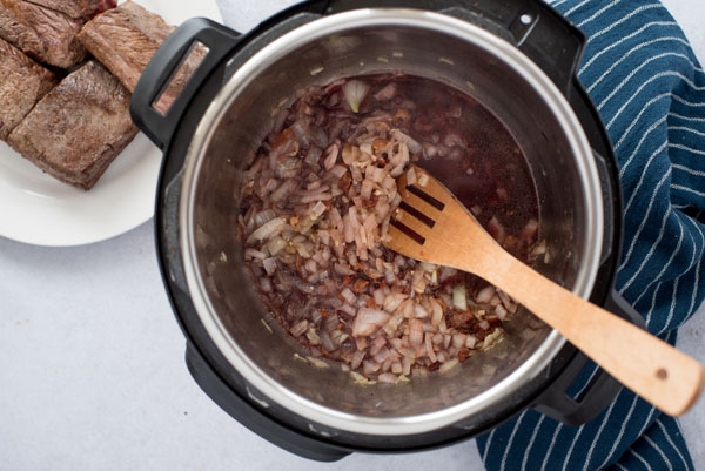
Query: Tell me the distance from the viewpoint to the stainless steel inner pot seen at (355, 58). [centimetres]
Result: Somewhere near 53.8 cm.
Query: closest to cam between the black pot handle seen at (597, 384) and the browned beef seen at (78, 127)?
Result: It looks like the black pot handle is nearer.
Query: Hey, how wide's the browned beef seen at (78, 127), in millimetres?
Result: 66 mm
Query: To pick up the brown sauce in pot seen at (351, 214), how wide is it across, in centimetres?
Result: Close to 20.2 cm.
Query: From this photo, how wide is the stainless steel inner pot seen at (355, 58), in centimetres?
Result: About 25.1 cm across.
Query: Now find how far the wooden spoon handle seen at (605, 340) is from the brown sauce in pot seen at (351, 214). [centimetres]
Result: I get 18.6 cm.
